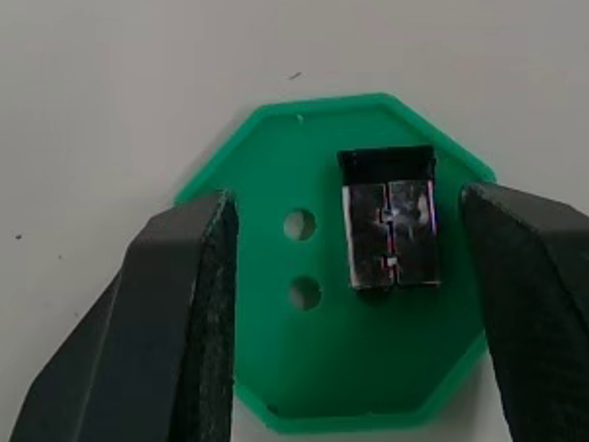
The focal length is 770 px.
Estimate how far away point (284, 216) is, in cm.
11.3
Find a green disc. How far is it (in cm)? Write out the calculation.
Location: (308, 341)
Edges: (326, 99), (357, 430)
Size in pixels = √((357 - 326)² + (430 - 99)²) = 332 px
Real size ≈ 4.7 cm
Depth = focal length × real size / size in pixels = 770 × 4.7 / 332 = 10.9 cm
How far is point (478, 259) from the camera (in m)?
0.093
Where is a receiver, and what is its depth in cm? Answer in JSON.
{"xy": [394, 223], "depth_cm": 10.8}
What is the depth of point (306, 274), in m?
0.110
